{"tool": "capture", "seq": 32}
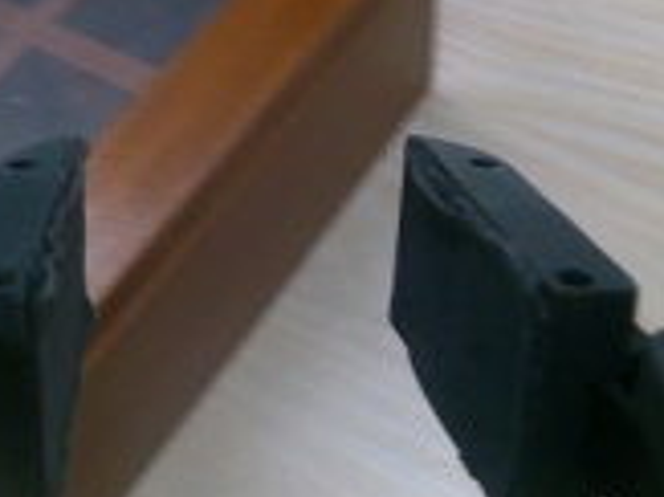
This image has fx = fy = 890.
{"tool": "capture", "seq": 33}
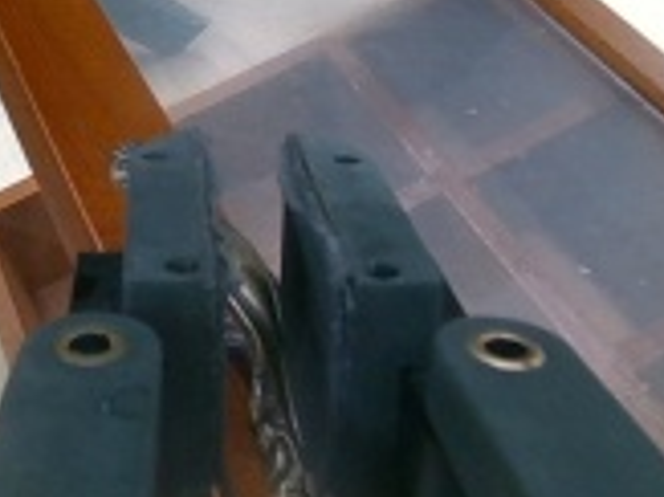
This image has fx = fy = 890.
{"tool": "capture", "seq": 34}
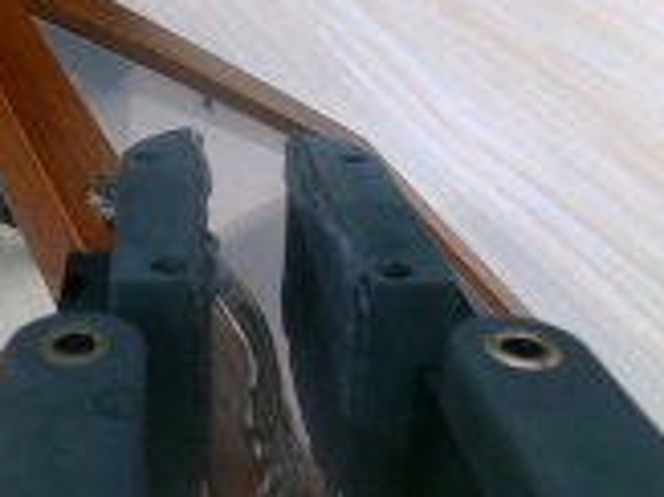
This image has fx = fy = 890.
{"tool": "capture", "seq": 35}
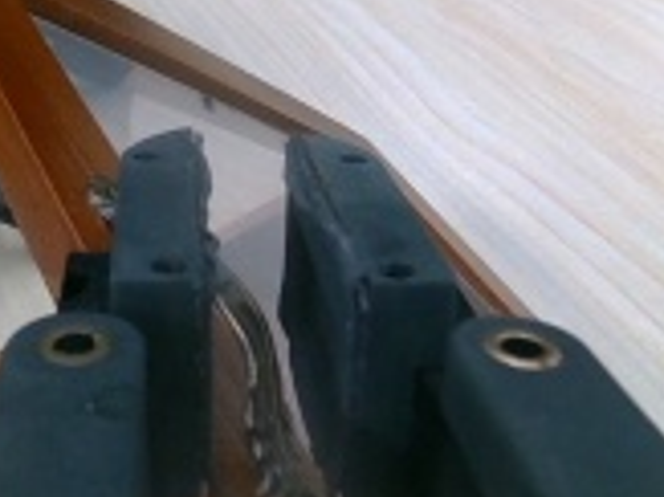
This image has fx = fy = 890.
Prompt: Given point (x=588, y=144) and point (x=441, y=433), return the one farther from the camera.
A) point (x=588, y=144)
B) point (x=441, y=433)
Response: A

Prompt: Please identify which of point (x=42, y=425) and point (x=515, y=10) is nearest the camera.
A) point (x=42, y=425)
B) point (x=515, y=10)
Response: A

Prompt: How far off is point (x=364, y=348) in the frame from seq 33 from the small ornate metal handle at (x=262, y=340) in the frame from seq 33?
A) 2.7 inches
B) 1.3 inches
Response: B

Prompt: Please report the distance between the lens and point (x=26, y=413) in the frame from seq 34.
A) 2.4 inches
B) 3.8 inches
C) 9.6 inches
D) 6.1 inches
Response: A

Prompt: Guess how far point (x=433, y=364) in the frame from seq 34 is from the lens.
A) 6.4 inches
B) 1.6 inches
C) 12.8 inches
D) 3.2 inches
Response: D

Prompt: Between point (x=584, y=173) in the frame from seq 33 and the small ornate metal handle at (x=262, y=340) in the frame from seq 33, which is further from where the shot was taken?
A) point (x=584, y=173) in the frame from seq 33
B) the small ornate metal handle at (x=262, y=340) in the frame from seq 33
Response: A

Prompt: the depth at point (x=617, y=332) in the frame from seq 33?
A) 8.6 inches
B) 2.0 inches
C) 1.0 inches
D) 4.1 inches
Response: A

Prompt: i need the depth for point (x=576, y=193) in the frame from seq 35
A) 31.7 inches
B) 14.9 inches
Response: B

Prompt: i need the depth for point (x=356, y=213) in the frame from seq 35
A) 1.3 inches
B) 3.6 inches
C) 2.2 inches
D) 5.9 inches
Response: B

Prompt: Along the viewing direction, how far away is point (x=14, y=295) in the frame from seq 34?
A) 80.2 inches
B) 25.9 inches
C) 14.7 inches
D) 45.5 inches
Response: C

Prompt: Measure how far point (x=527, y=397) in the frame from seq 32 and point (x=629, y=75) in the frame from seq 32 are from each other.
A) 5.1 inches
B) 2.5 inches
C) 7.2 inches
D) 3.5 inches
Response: C

